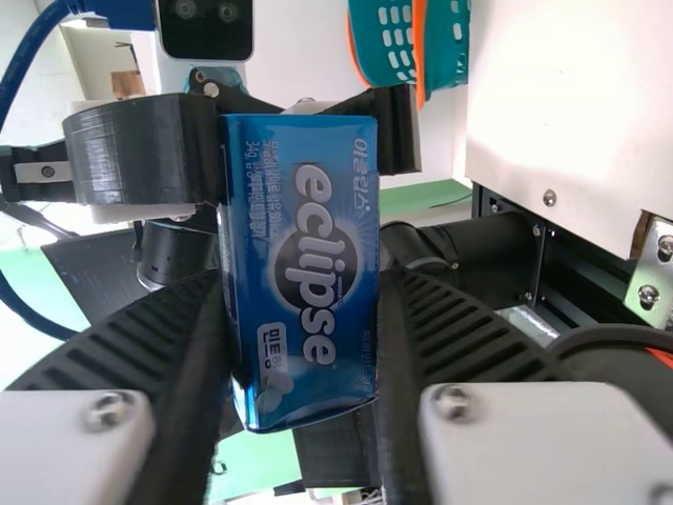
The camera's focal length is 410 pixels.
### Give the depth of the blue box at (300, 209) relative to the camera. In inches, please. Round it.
Approx. 4 inches.

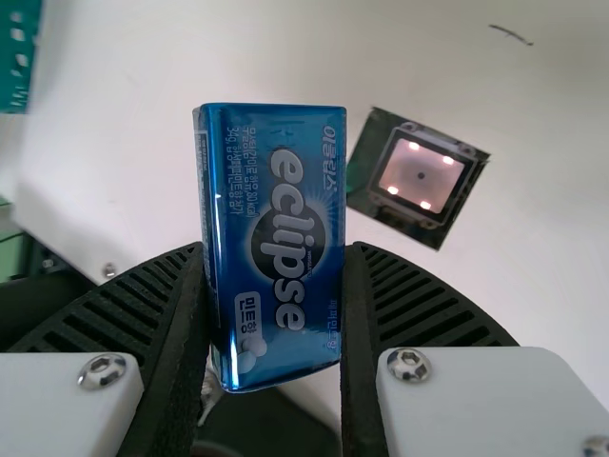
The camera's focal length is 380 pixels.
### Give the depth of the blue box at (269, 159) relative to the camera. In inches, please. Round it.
Approx. 4 inches.

